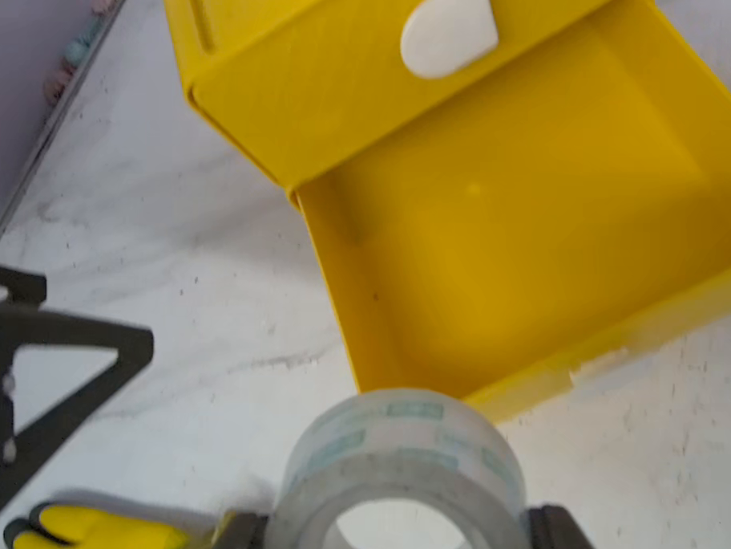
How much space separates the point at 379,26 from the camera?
7.66 inches

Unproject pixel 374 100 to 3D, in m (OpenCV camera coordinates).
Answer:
(0.004, -0.069, 0.223)

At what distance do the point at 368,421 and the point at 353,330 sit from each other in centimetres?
15.2

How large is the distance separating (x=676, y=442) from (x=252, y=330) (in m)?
0.287

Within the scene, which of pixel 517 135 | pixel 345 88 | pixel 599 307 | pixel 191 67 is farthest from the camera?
pixel 517 135

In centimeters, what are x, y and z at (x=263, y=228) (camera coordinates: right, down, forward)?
(-8.3, -3.7, 45.0)

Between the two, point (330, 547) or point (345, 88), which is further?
point (345, 88)

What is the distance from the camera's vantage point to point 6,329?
17.2 centimetres

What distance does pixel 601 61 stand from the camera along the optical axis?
0.928ft

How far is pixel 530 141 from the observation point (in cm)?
28.7

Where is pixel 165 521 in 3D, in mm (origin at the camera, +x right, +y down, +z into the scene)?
(-137, 157, 394)

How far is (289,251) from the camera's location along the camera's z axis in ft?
1.414

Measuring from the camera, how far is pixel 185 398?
422 mm

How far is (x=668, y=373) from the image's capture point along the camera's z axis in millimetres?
301

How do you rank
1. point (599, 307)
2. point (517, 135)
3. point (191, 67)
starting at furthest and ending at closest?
point (517, 135), point (599, 307), point (191, 67)

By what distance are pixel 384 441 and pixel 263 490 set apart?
1.025 feet

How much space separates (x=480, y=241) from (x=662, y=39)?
121 millimetres

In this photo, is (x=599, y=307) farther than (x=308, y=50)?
Yes

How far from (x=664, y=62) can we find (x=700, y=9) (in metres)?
0.187

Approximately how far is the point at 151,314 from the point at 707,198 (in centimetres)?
40.8

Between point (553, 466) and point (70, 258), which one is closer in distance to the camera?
point (553, 466)

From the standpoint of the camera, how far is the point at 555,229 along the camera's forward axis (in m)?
0.270

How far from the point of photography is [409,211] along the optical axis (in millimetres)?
302
